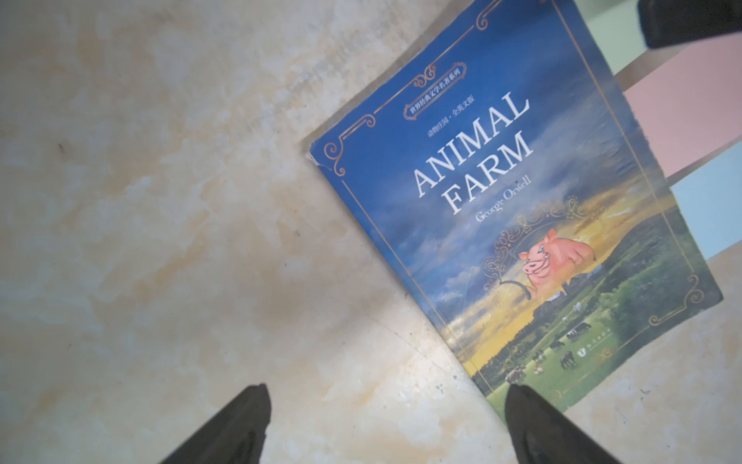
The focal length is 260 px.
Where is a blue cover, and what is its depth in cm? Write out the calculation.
Pixel: (490, 168)
Edges: (422, 51), (634, 352)
Size in the image = sqrt((634 - 422)**2 + (352 - 51)**2) = 368 px
True size ~ 21.3 cm
Depth = focal length * true size / size in the image = 260 * 21.3 / 368 = 15.0 cm
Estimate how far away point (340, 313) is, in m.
0.151
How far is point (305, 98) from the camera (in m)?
0.140
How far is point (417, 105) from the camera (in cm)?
14.0
